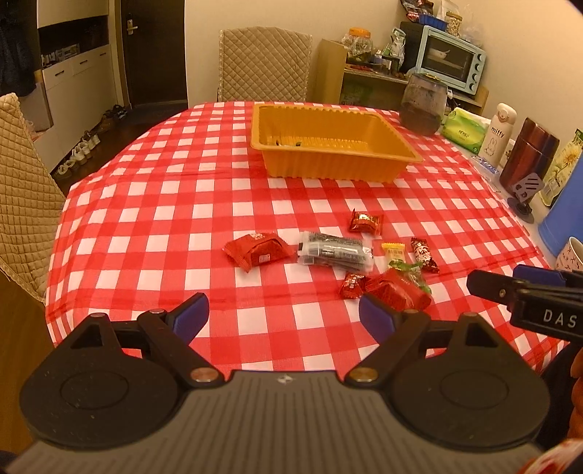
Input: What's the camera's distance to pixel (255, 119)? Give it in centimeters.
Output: 43.9
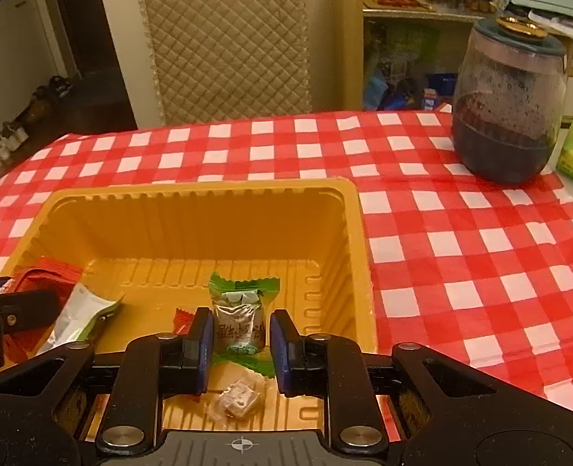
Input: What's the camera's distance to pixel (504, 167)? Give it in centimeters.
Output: 37.9
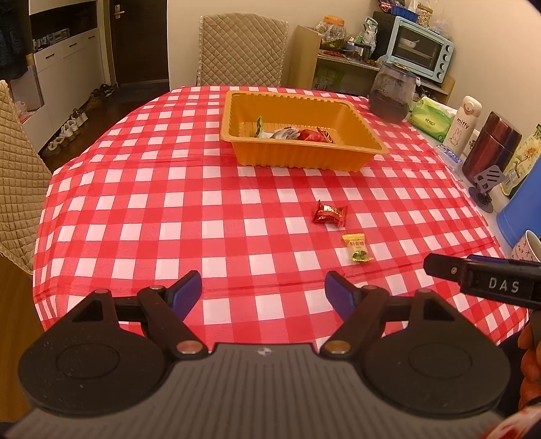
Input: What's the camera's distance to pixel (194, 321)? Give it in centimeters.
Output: 23.3
